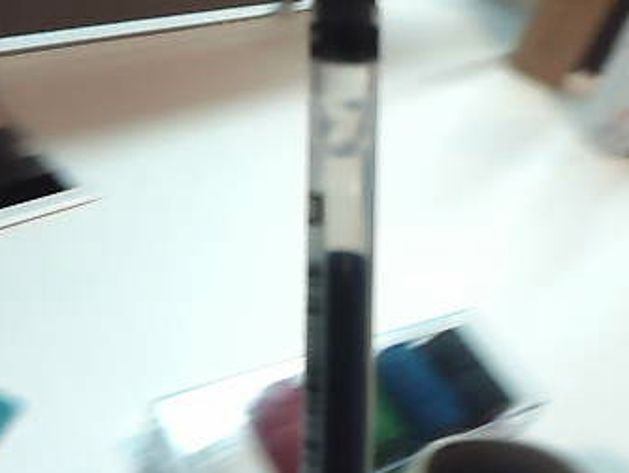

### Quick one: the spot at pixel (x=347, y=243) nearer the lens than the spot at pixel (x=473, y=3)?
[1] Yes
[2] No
[1]

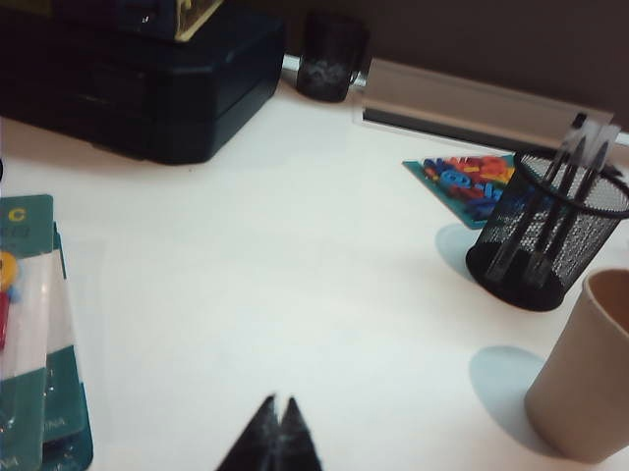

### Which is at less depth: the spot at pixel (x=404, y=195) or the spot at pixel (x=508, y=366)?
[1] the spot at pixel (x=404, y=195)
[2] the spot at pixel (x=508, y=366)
[2]

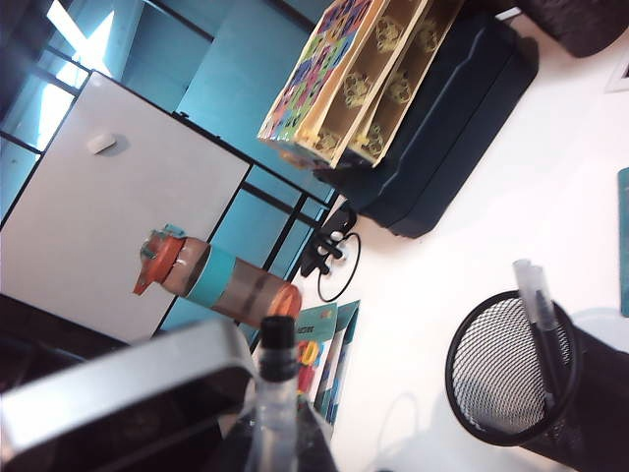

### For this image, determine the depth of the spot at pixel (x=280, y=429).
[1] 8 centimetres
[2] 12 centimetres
[1]

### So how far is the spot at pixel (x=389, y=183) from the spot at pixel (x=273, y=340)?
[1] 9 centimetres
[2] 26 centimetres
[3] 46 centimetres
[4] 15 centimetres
[3]

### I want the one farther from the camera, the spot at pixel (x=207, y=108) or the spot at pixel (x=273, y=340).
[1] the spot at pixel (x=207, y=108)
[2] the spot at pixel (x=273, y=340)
[1]

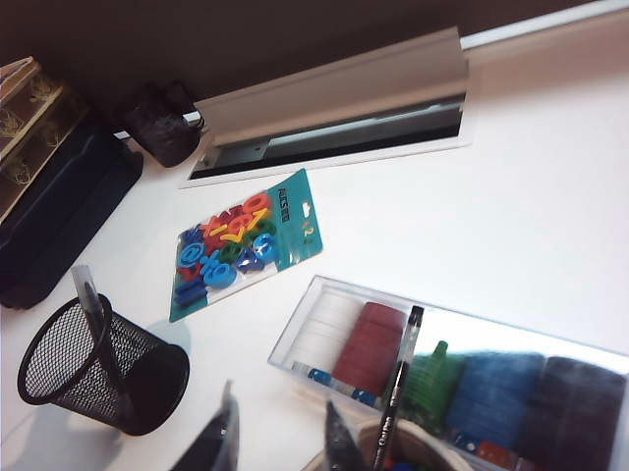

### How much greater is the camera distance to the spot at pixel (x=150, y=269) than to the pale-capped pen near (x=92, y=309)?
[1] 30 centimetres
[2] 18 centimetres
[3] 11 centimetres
[2]

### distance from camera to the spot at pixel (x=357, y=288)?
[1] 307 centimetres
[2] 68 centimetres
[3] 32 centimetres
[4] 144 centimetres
[3]

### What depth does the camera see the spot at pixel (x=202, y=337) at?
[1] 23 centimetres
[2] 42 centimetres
[2]

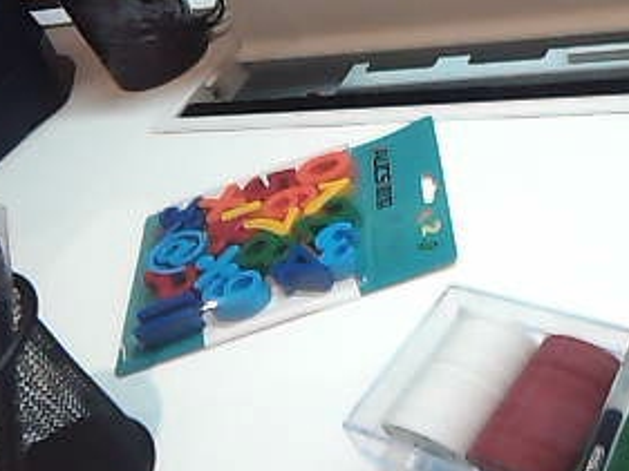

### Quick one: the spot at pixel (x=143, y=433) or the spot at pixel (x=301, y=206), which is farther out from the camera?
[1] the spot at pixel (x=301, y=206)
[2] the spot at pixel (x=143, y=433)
[1]

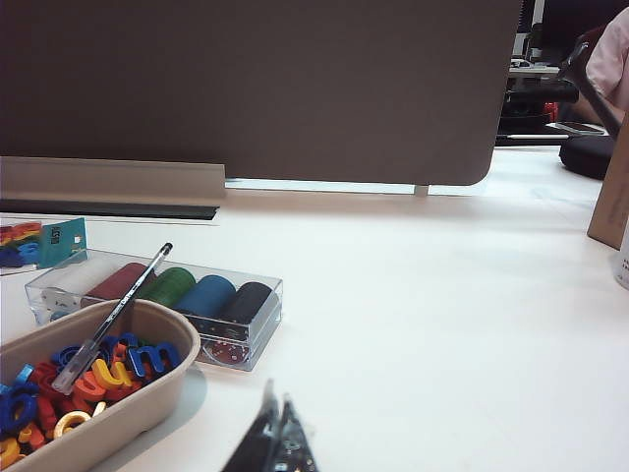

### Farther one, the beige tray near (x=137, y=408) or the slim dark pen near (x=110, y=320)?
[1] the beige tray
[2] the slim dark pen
[2]

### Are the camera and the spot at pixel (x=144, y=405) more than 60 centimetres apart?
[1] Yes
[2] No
[2]

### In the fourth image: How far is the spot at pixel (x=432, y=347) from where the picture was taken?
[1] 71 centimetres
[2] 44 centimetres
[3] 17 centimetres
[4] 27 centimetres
[4]

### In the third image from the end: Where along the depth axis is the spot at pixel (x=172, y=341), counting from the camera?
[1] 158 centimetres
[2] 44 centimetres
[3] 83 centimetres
[2]

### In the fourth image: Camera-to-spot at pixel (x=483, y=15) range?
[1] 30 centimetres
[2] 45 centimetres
[2]

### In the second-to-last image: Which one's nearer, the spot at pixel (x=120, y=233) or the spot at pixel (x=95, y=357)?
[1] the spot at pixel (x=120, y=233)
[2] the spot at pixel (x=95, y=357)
[2]

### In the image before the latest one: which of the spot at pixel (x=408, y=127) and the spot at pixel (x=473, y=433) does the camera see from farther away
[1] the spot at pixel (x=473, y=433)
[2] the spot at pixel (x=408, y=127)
[2]

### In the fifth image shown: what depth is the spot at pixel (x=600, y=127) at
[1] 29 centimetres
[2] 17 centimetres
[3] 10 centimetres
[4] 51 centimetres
[4]

